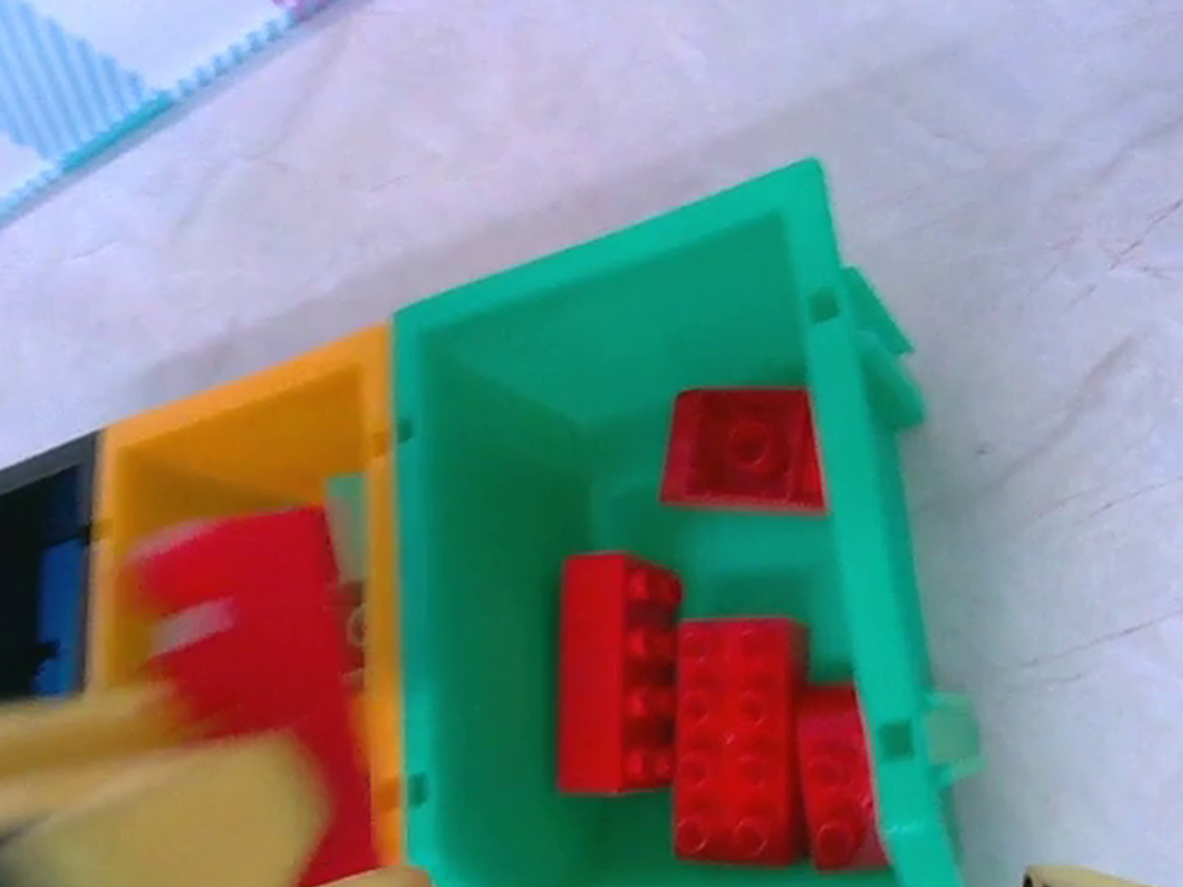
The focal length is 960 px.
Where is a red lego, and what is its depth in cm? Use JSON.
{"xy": [619, 602], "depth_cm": 25.6}
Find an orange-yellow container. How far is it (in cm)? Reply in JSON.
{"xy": [260, 444], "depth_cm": 29.0}
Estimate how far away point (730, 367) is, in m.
0.270
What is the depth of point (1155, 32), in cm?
25.3
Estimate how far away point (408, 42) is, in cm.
38.4
